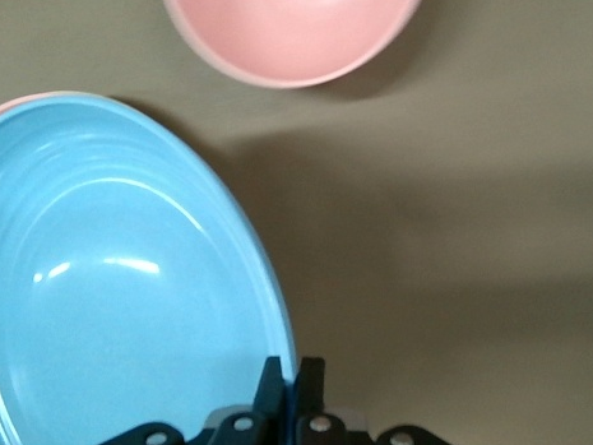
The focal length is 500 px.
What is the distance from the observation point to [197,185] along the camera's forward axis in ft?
0.588

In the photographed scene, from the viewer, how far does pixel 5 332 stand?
223mm

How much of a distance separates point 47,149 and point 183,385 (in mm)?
105

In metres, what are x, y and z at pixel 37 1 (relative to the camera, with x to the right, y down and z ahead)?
(-0.170, -0.145, 0.330)

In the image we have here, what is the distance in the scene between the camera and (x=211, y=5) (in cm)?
26.8

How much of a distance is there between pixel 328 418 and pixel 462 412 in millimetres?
223

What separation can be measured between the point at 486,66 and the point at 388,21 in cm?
7.1

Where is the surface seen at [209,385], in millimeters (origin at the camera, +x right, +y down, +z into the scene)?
(-32, 61, 189)

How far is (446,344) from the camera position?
0.992ft

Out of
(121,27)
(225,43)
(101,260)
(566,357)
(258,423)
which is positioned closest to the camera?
(258,423)

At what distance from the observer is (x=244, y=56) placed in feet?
0.862

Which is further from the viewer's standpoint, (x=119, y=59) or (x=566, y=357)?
(x=119, y=59)

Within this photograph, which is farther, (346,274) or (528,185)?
(346,274)

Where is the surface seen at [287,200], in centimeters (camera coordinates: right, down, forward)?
(-0.5, -1.4, 31.3)

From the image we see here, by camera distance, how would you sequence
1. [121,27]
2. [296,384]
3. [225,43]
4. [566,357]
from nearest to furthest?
[296,384] < [225,43] < [566,357] < [121,27]

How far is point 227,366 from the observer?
0.185 metres

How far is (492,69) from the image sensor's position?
0.267 meters

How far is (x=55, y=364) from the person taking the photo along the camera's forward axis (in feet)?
0.721

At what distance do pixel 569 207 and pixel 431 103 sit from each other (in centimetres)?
9.8

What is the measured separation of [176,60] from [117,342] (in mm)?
184

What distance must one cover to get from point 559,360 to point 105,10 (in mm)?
356

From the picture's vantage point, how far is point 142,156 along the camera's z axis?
190mm

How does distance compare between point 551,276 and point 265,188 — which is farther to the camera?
point 265,188
